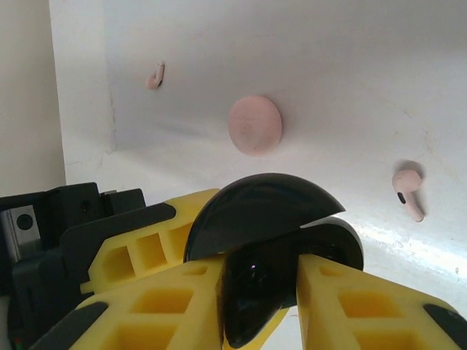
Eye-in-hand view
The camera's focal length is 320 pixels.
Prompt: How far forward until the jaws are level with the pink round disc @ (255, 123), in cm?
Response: 16.3 cm

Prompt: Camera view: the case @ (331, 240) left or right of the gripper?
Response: right

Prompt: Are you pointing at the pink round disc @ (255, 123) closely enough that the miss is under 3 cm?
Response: yes

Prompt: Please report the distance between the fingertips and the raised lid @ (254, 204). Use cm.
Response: 2.4 cm

